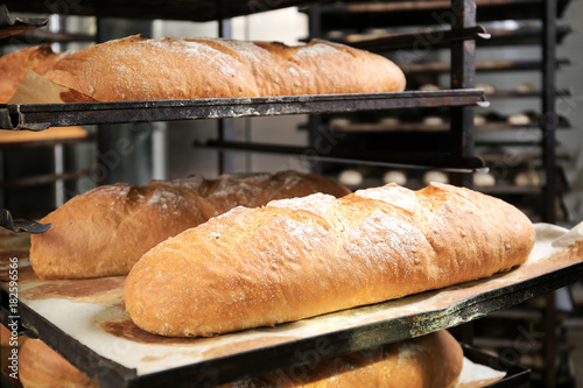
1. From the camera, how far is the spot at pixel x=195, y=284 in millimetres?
858 mm
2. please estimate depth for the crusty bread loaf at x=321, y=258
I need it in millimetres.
907 mm
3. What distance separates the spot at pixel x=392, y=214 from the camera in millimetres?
972 mm
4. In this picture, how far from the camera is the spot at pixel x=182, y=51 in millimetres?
998 mm
